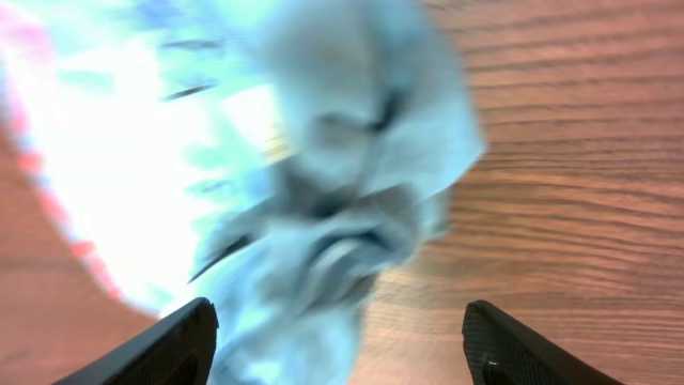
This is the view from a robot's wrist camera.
Input: How far off is the surface at (585, 39) from whoever took this picture?
Output: ~5.9 inches.
Input: Now find how far the surface at (652, 150) is from the surface at (605, 22).
Output: ~2.6 inches.
Input: Roughly how far is the surface at (534, 90) from the surface at (338, 302) in the actual scene?
Output: ~5.2 inches.
